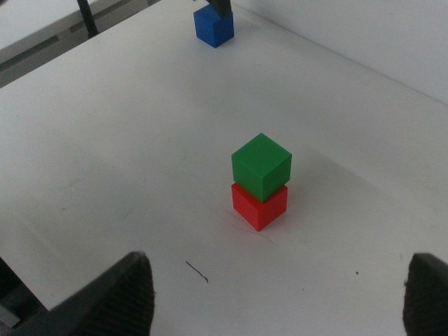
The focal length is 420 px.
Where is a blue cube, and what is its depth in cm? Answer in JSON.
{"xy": [215, 31], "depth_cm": 75.2}
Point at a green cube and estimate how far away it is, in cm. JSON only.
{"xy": [260, 159], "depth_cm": 47.2}
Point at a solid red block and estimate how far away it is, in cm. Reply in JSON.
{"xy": [259, 213], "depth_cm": 50.6}
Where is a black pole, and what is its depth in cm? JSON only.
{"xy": [92, 27], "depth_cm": 87.5}
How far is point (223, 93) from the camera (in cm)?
69.7
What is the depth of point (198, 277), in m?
0.493
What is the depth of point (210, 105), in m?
0.679
